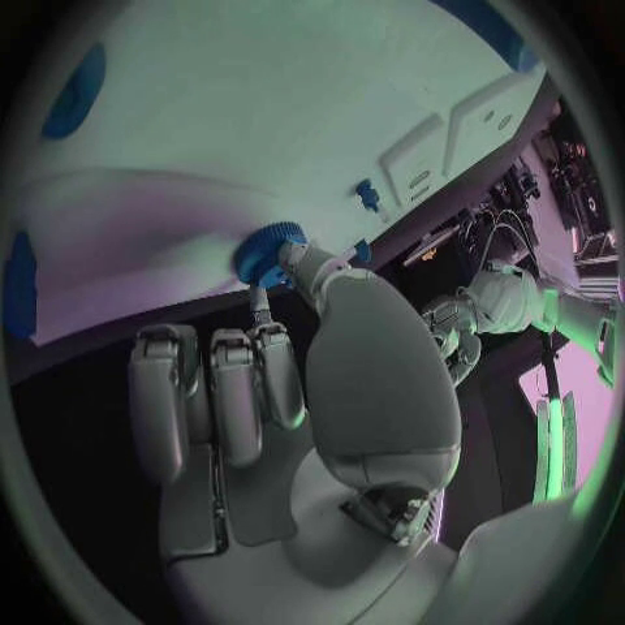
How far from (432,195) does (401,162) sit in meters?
0.179

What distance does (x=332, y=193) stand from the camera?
117 millimetres

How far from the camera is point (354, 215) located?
6.49 inches

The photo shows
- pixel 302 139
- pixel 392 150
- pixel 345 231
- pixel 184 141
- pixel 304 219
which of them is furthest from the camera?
pixel 345 231

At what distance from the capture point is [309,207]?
12.0cm

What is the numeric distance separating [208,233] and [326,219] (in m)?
0.098

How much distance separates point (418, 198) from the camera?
0.582 feet

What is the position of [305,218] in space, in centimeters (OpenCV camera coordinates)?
(-0.2, -5.9, 13.0)

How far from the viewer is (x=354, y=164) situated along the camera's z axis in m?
0.097

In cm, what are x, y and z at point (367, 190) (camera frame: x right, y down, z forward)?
(4.7, -7.5, 11.9)

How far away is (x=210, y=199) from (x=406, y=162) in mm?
133

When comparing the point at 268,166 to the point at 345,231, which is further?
the point at 345,231

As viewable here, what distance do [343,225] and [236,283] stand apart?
0.119 metres

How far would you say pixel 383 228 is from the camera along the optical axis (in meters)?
0.243

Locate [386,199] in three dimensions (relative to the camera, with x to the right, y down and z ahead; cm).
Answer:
(8.3, -9.4, 16.0)

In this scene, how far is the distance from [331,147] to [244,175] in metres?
0.047

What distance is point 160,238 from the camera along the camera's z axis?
0.069 meters

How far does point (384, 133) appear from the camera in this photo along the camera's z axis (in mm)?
79

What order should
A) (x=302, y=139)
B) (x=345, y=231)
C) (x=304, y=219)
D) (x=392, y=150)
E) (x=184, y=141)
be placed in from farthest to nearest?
(x=345, y=231) → (x=304, y=219) → (x=392, y=150) → (x=302, y=139) → (x=184, y=141)

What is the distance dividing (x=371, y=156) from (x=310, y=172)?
0.046m

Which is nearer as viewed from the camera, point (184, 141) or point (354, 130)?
point (184, 141)

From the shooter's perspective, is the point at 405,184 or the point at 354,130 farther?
the point at 405,184

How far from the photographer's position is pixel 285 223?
0.402 feet
